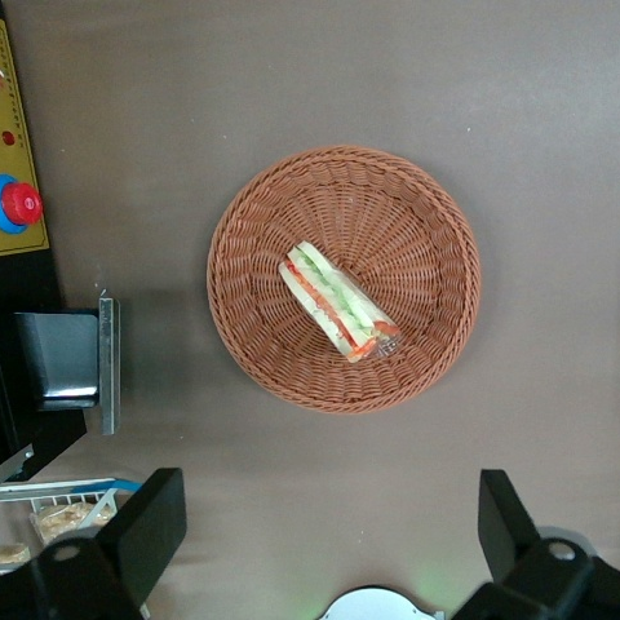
Operator: The reddish-brown wicker basket located at <373, 212>: still ahead of the fingertips after they advance 1 metre in the direction they face? Reply YES or NO.
Robot: NO
Operator: Would the tool's pointing direction hit within 0.046 metres of the reddish-brown wicker basket located at <373, 212>? Reply YES or NO.
Robot: NO
